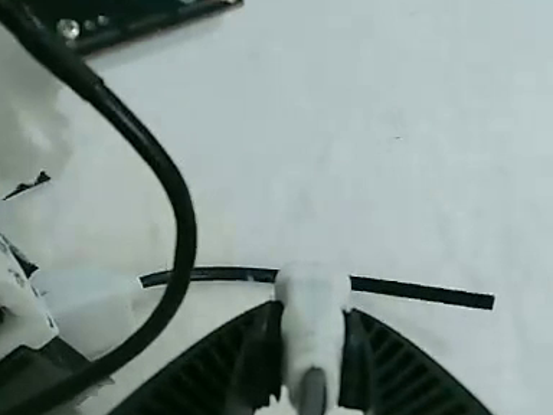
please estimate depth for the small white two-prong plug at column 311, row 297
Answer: Approx. 13.1 cm
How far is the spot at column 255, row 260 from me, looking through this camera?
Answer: Approx. 25.0 cm
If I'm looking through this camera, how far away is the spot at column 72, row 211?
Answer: Approx. 26.0 cm
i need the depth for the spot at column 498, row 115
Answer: Approx. 27.4 cm
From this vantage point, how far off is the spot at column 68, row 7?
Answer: Approx. 29.4 cm
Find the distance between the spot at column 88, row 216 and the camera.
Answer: Approx. 25.9 cm
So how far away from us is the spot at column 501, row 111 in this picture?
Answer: Approx. 27.5 cm
